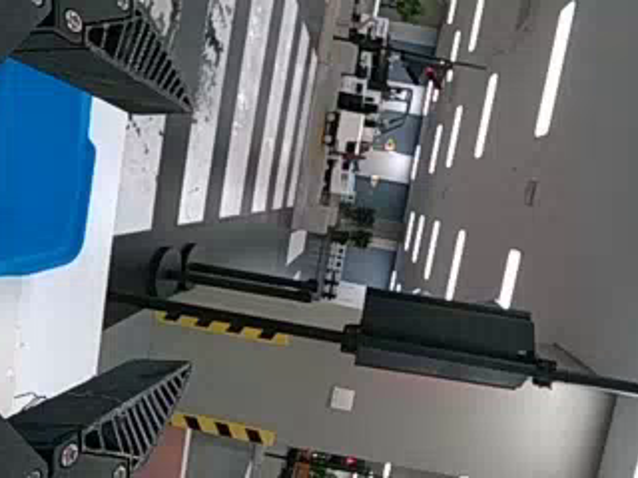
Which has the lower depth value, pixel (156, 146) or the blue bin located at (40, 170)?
blue bin located at (40, 170)
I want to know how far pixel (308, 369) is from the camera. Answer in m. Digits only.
2.49
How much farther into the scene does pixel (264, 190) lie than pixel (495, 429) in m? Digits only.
2.25
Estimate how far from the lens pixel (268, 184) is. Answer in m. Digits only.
4.73
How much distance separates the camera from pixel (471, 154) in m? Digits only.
6.98
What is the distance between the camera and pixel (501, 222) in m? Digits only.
4.87
